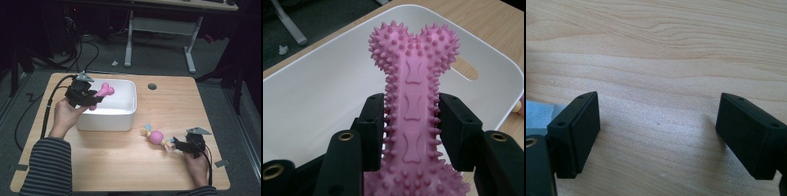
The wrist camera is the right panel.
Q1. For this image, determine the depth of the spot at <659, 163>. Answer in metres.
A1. 0.094 metres.

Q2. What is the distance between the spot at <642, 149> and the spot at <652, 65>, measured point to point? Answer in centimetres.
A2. 5.9 centimetres.

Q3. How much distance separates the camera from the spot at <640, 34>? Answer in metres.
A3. 0.139 metres.

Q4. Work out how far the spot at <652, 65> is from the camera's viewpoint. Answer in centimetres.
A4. 12.5 centimetres.

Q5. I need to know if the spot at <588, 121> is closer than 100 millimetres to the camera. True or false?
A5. True.

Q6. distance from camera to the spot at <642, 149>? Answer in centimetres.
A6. 9.7 centimetres.

